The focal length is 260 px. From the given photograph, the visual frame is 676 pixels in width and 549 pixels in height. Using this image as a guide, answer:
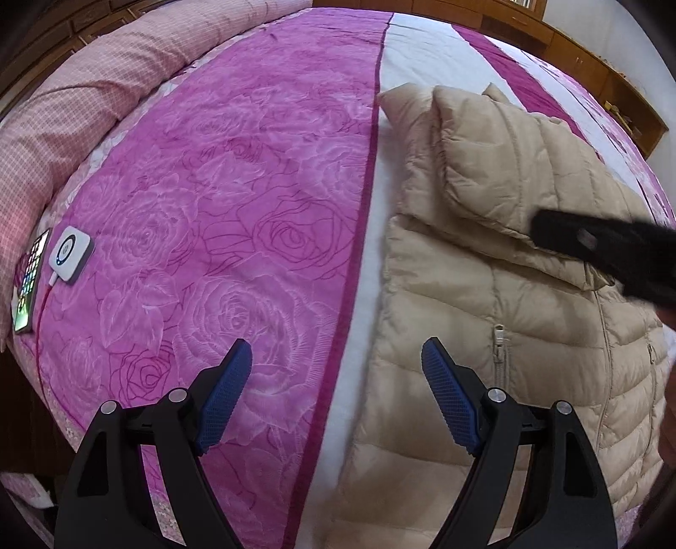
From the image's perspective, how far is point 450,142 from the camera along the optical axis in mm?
137

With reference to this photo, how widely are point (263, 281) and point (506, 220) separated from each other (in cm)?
16.5

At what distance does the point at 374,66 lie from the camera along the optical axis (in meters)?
0.338

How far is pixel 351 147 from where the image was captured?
0.243 meters

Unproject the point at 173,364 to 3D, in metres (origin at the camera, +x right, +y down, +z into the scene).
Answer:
(-0.110, 0.060, 0.145)

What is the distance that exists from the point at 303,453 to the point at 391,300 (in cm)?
10.4

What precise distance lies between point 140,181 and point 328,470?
1.118 feet

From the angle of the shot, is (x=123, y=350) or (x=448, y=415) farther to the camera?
(x=123, y=350)

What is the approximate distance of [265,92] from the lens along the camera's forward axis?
0.986 ft

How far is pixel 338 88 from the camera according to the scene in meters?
0.300

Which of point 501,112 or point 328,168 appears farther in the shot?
point 328,168

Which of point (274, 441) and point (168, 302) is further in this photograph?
point (168, 302)

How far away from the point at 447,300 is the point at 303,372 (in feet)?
0.318

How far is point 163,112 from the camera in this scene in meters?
0.308

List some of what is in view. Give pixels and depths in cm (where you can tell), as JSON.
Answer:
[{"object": "smartphone", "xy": [30, 281]}, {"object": "magenta rose-patterned bedspread", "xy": [220, 202], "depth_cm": 21.2}, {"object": "white square charger", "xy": [69, 254]}]

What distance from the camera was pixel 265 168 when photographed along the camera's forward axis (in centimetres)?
23.0

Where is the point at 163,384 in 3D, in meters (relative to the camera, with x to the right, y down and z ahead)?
(-0.117, 0.073, 0.138)

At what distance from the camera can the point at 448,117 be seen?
0.137 m
